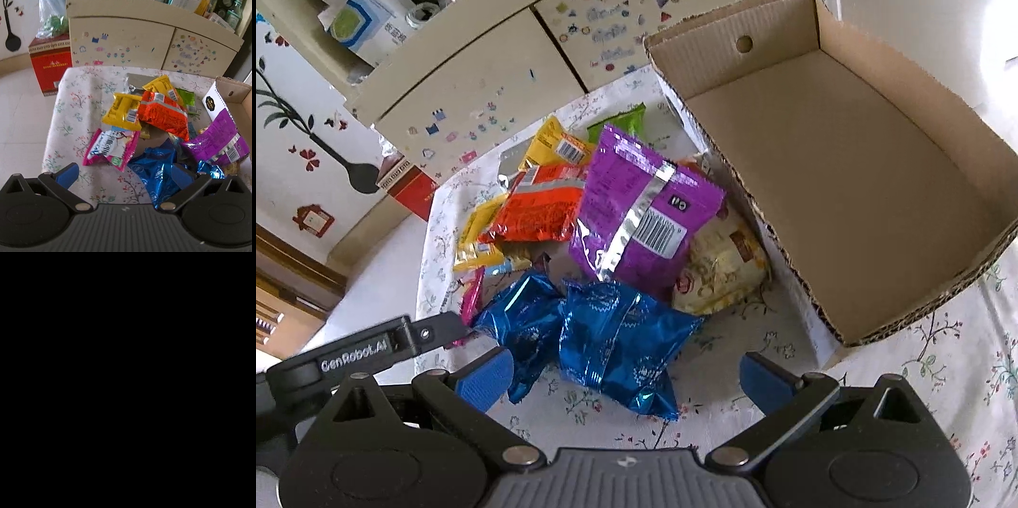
- whats closer to the camera the spot at [166, 122] or the table @ [73, 109]
A) the spot at [166, 122]
B) the table @ [73, 109]
- A)
- Camera-to-yellow packet @ [123, 112] range?
A) 24cm
B) 44cm
- A)
- Using depth, how far is the orange packet @ [164, 114] from the pink-and-white packet @ [111, 147]?
A) 11cm
B) 5cm
- A)
- Quick one: depth of the pink-and-white packet @ [111, 147]?
A) 19cm
B) 46cm
C) 30cm
D) 71cm
- A)
- Of the two, the orange packet @ [164, 114] and the green packet @ [187, 98], which one is farther back?
A) the orange packet
B) the green packet
- B)
- Does the camera see the spot at [113, 126] from a shorter distance than the spot at [130, 68]?
A) Yes
B) No
- A)
